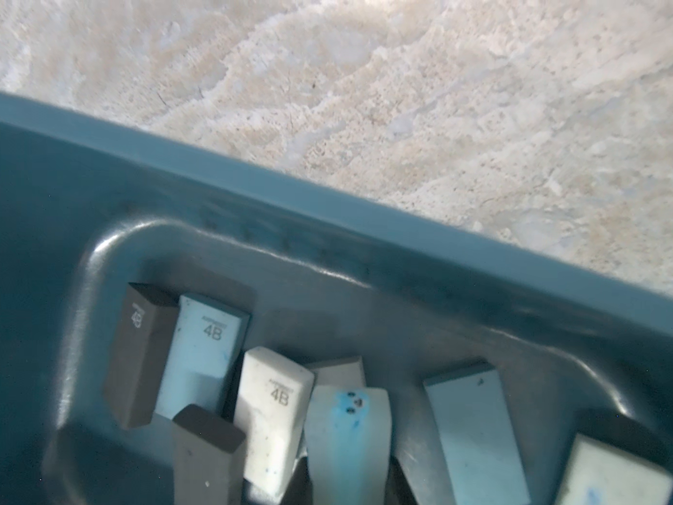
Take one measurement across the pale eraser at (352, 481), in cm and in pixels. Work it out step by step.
True size ≈ 1.9 cm
Edge pixels: (310, 479), (385, 483)
Size in the image = √((385 − 310)² + (483 − 479)²) = 75 px
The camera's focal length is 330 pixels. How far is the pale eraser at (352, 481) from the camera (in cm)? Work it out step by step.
Depth = focal length × true size / size in the image = 330 × 1.9 / 75 = 8.4 cm
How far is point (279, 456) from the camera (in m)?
0.11
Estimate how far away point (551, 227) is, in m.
0.11
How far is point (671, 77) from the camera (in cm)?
10.7
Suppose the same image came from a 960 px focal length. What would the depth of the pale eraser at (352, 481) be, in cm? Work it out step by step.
Depth = focal length × true size / size in the image = 960 × 1.9 / 75 = 24.3 cm
